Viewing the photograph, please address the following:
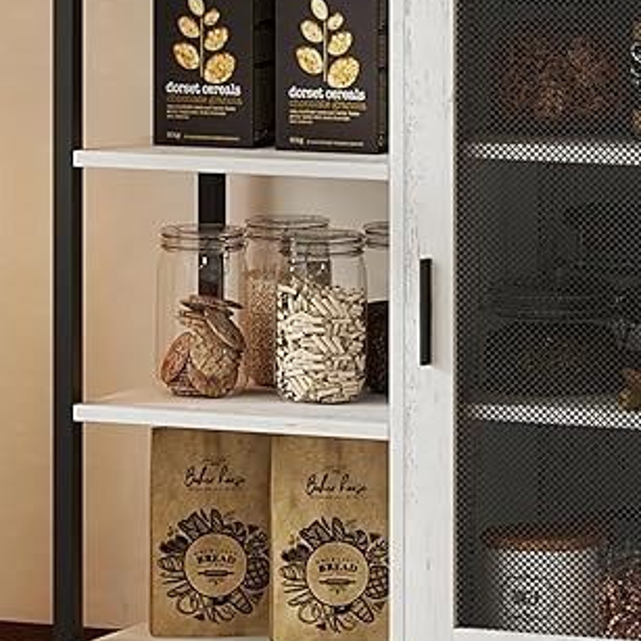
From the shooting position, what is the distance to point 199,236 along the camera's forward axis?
580cm

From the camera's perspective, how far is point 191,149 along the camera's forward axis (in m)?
5.71

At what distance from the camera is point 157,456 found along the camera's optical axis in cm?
590

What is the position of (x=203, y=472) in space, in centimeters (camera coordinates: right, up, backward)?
(-14, -19, -588)

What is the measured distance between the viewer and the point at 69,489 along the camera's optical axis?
19.0 feet

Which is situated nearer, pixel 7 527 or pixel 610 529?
pixel 610 529

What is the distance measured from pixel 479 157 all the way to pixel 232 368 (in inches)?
20.0

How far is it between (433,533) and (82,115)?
29.2 inches

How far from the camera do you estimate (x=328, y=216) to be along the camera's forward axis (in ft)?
20.3

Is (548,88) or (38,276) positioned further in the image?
(38,276)

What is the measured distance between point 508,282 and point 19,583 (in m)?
1.33

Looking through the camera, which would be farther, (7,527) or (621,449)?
(7,527)

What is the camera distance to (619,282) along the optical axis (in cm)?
539

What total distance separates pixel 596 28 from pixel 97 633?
149cm

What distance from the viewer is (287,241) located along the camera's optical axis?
575 cm

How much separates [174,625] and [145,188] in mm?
743

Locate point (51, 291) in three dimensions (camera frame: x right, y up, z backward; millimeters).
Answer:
(-364, 40, -6498)

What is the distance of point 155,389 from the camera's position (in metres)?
5.90

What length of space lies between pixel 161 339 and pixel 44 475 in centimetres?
72

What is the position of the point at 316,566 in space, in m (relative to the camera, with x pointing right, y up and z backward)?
(0.00, -0.29, -5.74)

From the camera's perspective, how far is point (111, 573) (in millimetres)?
6496
